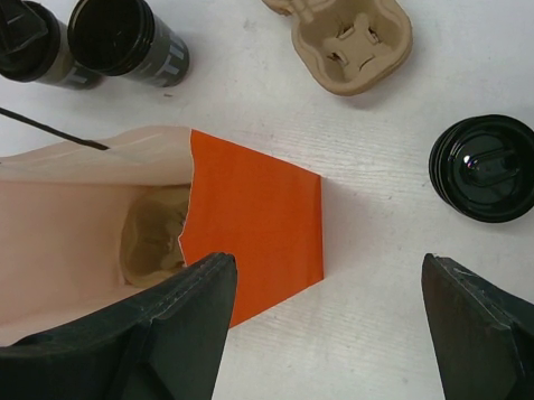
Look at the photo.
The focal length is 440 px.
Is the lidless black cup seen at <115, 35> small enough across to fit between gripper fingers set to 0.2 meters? yes
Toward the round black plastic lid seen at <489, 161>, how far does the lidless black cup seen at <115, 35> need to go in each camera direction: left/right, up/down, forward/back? right: 0.355 meters; down: 0.131 meters; back: 0.061 meters
